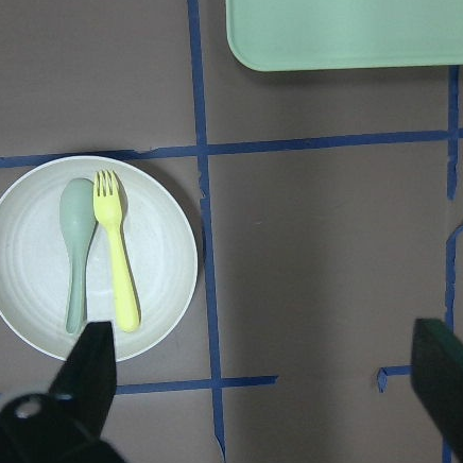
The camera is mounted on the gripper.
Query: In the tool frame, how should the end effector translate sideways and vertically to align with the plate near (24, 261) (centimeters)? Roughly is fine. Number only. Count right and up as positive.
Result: (-21, -7)
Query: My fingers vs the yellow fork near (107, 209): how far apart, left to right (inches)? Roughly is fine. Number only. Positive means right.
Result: -5
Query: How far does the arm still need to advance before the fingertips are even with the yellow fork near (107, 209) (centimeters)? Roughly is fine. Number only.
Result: 29
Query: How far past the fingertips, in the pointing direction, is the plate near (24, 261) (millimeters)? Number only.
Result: 304
